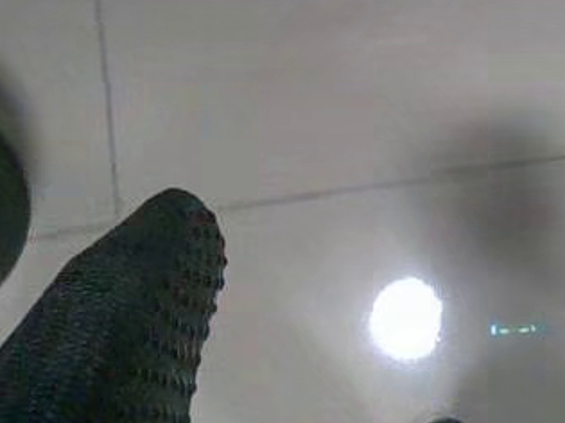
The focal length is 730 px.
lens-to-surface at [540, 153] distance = 23 in
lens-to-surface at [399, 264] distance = 24 in
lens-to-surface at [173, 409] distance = 3 in
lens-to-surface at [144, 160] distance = 26 in
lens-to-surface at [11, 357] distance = 3 in
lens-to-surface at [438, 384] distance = 23 in
